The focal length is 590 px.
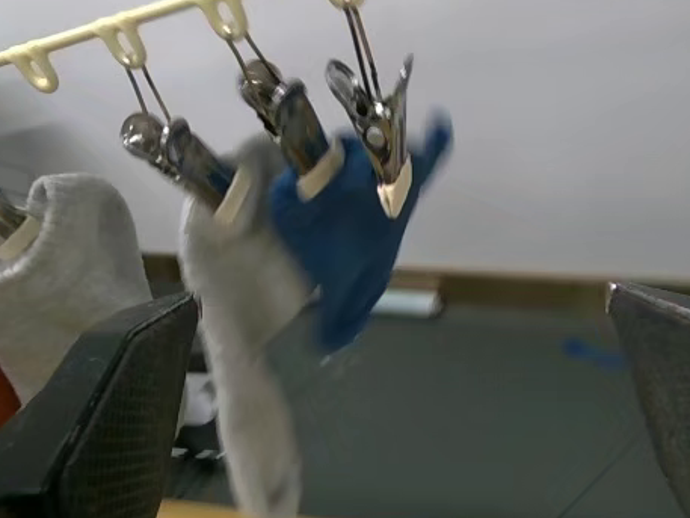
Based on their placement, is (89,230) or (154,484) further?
(89,230)

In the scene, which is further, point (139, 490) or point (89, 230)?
point (89, 230)

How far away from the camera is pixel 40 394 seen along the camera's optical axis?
7.0 cm

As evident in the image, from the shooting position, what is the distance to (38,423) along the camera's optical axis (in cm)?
6.5

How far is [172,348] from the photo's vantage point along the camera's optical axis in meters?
0.090

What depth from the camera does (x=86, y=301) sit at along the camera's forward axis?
0.251 metres

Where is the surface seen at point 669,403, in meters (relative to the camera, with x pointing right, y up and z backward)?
(0.048, -0.021, -0.086)

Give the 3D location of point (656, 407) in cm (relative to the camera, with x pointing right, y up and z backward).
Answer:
(4.8, -2.3, -9.0)

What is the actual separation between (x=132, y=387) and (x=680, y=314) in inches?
2.96

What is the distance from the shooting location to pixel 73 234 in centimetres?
24.6

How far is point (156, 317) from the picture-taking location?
87mm

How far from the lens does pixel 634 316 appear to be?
9.6cm

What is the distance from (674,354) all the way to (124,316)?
8.1 cm

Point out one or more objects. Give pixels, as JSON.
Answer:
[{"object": "blue sock", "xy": [349, 227]}]

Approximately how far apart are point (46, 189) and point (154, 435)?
19.6cm

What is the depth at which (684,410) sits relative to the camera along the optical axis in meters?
0.082

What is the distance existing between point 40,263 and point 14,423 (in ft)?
0.636
